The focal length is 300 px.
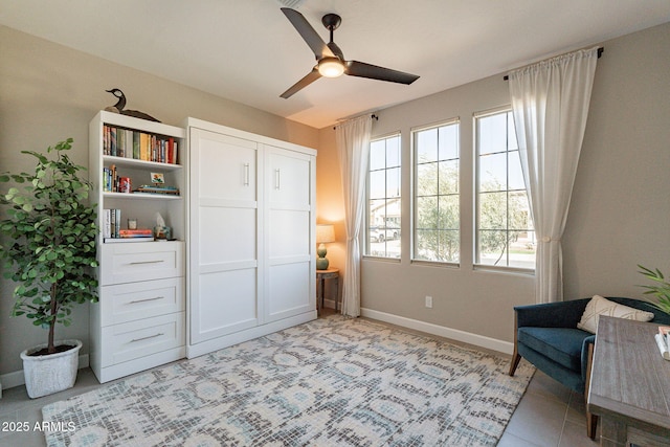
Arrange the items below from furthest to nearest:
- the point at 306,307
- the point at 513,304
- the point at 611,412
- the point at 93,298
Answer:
the point at 306,307, the point at 513,304, the point at 93,298, the point at 611,412

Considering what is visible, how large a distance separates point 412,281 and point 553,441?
2.04 meters

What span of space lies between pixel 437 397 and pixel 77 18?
390 cm

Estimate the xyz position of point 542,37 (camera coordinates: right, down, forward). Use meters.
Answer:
(1.69, -1.51, 2.42)

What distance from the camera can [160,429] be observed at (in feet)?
6.07

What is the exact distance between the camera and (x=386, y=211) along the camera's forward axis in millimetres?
4047

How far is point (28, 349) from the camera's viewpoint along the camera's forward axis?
239cm

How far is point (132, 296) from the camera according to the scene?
2.56m

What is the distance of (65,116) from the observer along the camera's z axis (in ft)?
8.56

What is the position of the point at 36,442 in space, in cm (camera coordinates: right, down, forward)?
(-176, 129, 175)

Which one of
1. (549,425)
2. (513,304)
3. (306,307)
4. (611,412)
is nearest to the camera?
(611,412)

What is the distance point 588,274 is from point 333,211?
3081mm

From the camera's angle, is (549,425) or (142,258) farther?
(142,258)

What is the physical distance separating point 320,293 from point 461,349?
6.57 feet

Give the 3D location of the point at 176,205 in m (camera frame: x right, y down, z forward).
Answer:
(-1.60, -0.18, 3.00)

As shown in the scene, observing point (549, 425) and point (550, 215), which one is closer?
point (549, 425)

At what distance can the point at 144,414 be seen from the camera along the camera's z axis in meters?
2.00

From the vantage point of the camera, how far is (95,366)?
2.52 meters

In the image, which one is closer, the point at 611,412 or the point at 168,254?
the point at 611,412

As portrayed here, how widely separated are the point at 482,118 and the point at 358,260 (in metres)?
2.29

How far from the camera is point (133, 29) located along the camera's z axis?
7.79 feet

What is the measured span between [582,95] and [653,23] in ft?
2.00

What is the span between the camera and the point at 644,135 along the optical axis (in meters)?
2.33
